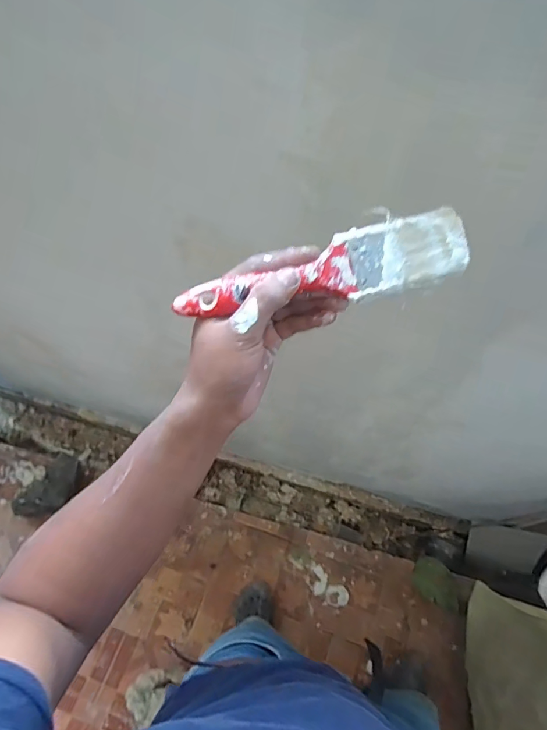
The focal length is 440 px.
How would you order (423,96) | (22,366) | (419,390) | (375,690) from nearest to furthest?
(423,96)
(375,690)
(419,390)
(22,366)

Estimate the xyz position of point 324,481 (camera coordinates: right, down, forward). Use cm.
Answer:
(18.3, 41.3, 156.9)

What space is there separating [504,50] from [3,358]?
69.55 inches

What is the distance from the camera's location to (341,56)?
359 mm

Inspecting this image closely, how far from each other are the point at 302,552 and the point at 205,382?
1.273 meters

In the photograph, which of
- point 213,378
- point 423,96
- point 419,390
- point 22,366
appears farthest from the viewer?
point 22,366

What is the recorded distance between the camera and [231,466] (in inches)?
65.79

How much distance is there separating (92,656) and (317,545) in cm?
72.6

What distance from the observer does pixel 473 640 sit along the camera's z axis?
1177 millimetres

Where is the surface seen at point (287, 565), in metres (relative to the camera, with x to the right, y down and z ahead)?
(0.044, 0.645, 1.419)

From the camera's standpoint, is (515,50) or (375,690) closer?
(515,50)

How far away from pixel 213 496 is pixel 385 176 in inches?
56.74

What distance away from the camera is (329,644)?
4.285ft

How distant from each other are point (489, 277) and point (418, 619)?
124.6 cm

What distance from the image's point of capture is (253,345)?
30.1 centimetres

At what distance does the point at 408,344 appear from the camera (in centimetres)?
65.3

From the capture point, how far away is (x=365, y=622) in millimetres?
1334

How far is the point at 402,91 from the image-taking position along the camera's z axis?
1.196 ft

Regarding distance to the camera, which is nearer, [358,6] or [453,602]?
[358,6]

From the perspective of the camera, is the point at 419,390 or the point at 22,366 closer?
the point at 419,390

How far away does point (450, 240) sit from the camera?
0.319 metres

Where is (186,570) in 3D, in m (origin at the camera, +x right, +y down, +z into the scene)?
(-0.276, 0.650, 1.397)

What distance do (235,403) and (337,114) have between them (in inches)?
10.84
